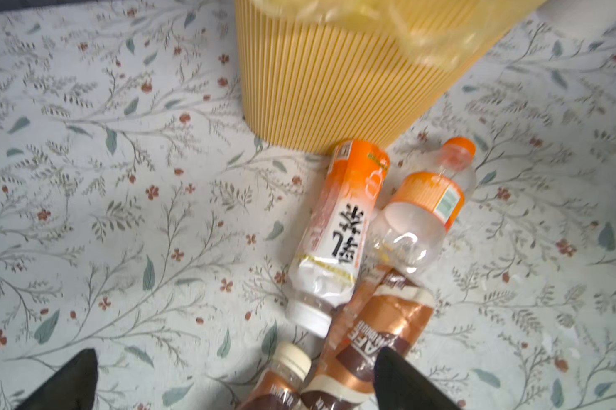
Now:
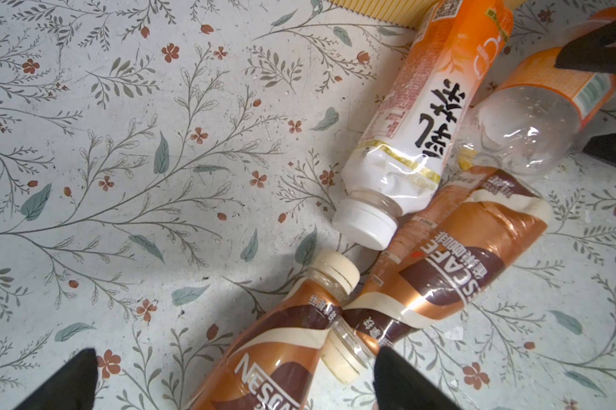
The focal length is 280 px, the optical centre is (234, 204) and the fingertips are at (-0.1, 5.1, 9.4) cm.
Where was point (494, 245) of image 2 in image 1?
[397, 329]
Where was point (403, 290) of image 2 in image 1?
[340, 372]
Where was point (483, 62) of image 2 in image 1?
[372, 187]
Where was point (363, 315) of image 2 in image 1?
[315, 397]
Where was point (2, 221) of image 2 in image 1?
[18, 347]
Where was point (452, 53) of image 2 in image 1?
[349, 185]
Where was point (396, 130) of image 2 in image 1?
[317, 245]
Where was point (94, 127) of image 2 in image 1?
[94, 257]
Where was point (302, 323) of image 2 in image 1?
out of view
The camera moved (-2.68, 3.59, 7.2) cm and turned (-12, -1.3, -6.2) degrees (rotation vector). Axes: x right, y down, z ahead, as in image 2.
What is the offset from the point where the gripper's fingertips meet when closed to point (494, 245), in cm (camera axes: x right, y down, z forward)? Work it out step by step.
In image 1: (397, 329)
Lens distortion: small
With the camera's turn undone = (397, 329) rotated by (12, 1.3, 6.2) degrees = (383, 281)
Parallax in x = 383 - 494 = -111 px
Pixels from centre = 383 - 234 = 149 px
Depth = (focal length * move right - pixels from centre * move ahead) / parallax = (280 * (-2.68) - 149 * 7.2) / (-111) = (-750.4 - 1072.8) / (-111) = -1823.2 / (-111) = 16.4 cm
Right of the camera = (x - centre x) * depth / focal length = (494 - 234) * 16.4 / 280 = 15.2 cm
Down from the camera = (y - centre y) * depth / focal length = (245 - 204) * 16.4 / 280 = 2.4 cm
From the fingertips = (right, down, depth) - fingertips = (15.2, 2.4, 16.4) - (-0.1, 5.1, 9.4) = (15.3, -2.7, 7.0) cm
Would closing now pinch that exact spot? no
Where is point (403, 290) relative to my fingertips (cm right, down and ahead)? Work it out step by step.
In image 1: (340, 372)
Lens distortion: small
With the camera's turn undone = (340, 372) rotated by (12, 1.3, 6.2) degrees = (322, 311)
Parallax in x = 322 - 403 = -81 px
Pixels from centre = 322 - 234 = 88 px
Depth = (focal length * move right - pixels from centre * move ahead) / parallax = (280 * (-2.68) - 88 * 7.2) / (-81) = (-750.4 - 633.6) / (-81) = -1384 / (-81) = 17.1 cm
Right of the camera ~ 10.4 cm
Down from the camera ~ 4.9 cm
From the fingertips = (right, down, depth) - fingertips = (10.4, 4.9, 17.1) - (-0.1, 5.1, 9.4) = (10.5, -0.2, 7.7) cm
Would closing now pinch that exact spot? no
